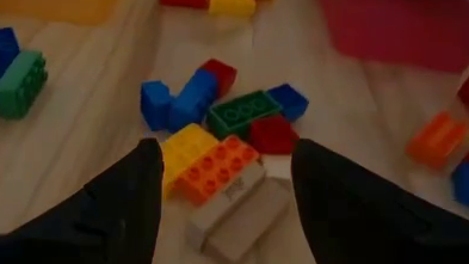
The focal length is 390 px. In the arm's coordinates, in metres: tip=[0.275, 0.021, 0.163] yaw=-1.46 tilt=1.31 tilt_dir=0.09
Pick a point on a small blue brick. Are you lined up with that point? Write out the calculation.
Small blue brick: at (294, 103)
Spot straight below the gripper: below the picture
Error right in the picture ≈ 0.093 m
Error up in the picture ≈ 0.217 m
Picture right, in the arm's axes = (cos(yaw), sin(yaw)) = (cos(-1.46), sin(-1.46)) = (0.111, -0.994)
Picture up, in the arm's axes = (-sin(yaw), cos(yaw)) = (0.994, 0.111)
Move = error right × picture right + error up × picture up = 0.093 × (0.111, -0.994) + 0.217 × (0.994, 0.111) = (0.226, -0.068) m
Goal = tip + move = (0.275, 0.021) + (0.226, -0.068) = (0.501, -0.047) m
Distance to move = √(0.226² + (-0.068)²) = 0.236 m
Lined up (within 0.02 m)? 0.236 ≥ 0.02, so no
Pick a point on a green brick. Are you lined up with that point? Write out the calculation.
Green brick: at (18, 87)
Spot straight below the gripper: below the picture
Error right in the picture ≈ -0.154 m
Error up in the picture ≈ 0.194 m
Picture right, in the arm's axes = (cos(yaw), sin(yaw)) = (cos(-1.46), sin(-1.46)) = (0.111, -0.994)
Picture up, in the arm's axes = (-sin(yaw), cos(yaw)) = (0.994, 0.111)
Move = error right × picture right + error up × picture up = -0.154 × (0.111, -0.994) + 0.194 × (0.994, 0.111) = (0.176, 0.175) m
Goal = tip + move = (0.275, 0.021) + (0.176, 0.175) = (0.451, 0.196) m
Distance to move = √(0.176² + 0.175²) = 0.248 m
Lined up (within 0.02 m)? 0.248 ≥ 0.02, so no
